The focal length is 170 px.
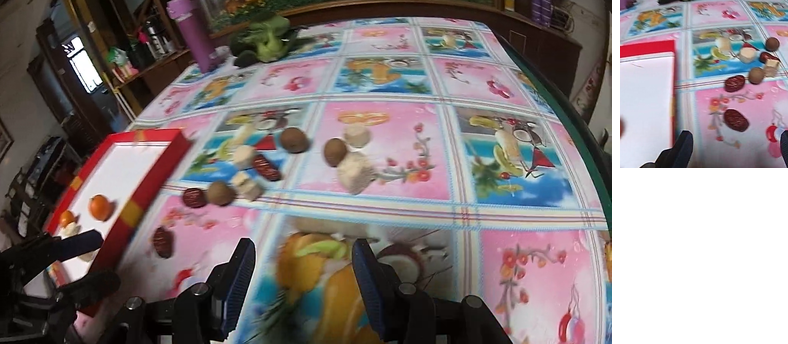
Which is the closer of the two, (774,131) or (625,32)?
(774,131)

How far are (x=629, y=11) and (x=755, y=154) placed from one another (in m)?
0.47

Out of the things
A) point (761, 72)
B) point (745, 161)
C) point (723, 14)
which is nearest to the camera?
point (745, 161)

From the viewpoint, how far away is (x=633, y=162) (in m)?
0.15

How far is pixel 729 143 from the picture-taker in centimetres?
16.5

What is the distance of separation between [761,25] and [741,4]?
0.376 feet

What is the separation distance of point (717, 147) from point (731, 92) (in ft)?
0.24

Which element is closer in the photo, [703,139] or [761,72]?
[703,139]

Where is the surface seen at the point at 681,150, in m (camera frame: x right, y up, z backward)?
(-0.014, -0.038, -0.093)

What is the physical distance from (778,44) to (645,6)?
375 millimetres

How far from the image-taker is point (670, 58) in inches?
10.17

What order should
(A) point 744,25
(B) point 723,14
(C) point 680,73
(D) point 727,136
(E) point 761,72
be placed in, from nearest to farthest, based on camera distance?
(D) point 727,136 < (E) point 761,72 < (C) point 680,73 < (A) point 744,25 < (B) point 723,14

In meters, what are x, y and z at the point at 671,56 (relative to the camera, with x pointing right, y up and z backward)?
(-0.050, 0.043, -0.261)

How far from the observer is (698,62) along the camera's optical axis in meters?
0.25

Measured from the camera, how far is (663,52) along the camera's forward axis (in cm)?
25.8

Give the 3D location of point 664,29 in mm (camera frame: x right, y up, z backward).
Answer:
(-81, 108, -325)

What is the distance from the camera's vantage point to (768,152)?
0.15m

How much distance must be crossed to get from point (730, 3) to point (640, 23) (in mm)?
226

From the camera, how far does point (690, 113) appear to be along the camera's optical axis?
0.19 metres

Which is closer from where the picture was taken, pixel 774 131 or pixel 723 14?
pixel 774 131

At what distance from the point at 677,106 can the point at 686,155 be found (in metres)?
0.10

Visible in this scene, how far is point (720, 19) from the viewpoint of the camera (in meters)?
0.34

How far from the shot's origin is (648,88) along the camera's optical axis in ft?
0.72
